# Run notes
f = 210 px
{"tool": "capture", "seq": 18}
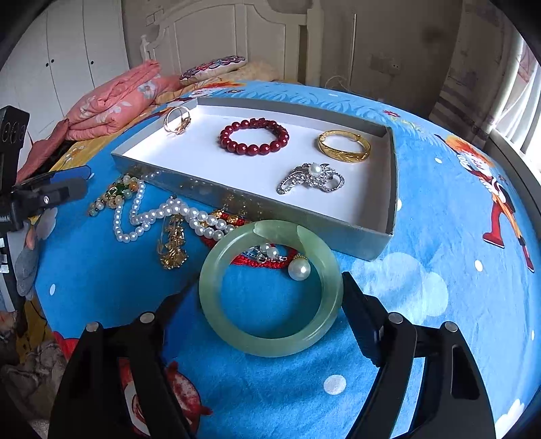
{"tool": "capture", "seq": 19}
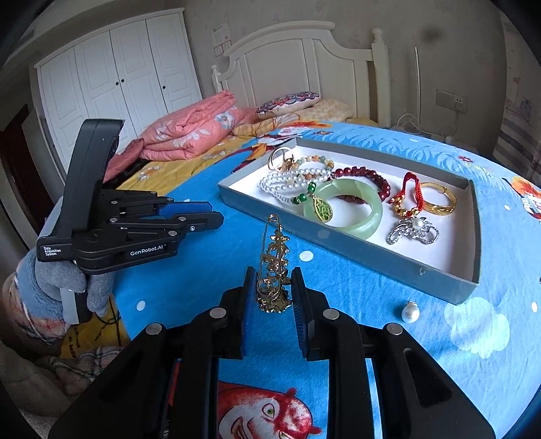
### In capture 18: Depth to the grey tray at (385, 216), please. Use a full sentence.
The camera's distance to the grey tray at (385, 216) comes out to 12.5 cm.

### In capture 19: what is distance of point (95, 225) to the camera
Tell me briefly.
Point (95, 225) lies at roughly 11.6 cm from the camera.

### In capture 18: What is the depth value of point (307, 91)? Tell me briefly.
Judging by eye, point (307, 91) is 37.1 cm from the camera.

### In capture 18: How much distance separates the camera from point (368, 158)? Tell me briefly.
Point (368, 158) is at a depth of 19.9 cm.

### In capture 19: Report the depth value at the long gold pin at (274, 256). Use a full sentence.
The distance from the camera to the long gold pin at (274, 256) is 13.3 cm.

